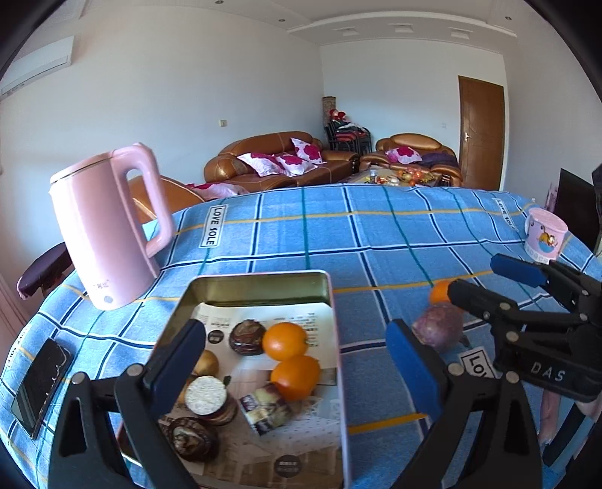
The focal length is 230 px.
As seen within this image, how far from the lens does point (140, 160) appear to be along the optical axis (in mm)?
233

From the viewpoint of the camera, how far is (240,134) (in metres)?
2.539

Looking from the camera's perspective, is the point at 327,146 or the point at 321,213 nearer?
the point at 321,213

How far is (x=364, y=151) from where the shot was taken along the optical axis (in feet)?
11.750

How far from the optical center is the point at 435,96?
8.553 feet

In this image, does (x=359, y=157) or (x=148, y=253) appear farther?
(x=359, y=157)

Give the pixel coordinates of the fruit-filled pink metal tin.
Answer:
(335, 339)

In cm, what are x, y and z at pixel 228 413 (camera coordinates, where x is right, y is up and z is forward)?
(-4.8, -11.4, 13.5)

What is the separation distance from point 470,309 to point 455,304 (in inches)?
0.61

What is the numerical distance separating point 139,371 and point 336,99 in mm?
4757

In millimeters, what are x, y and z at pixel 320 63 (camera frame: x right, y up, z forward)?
(496, 3764, 3256)

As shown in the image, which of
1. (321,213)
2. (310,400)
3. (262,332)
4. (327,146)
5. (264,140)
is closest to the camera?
(310,400)

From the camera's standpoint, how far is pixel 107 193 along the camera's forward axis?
0.711ft

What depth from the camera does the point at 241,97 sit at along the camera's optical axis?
235.1 cm

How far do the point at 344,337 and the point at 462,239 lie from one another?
0.941ft

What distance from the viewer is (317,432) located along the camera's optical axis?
131 mm

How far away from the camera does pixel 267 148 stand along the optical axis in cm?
258.2

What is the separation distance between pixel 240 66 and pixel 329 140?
6.759 ft
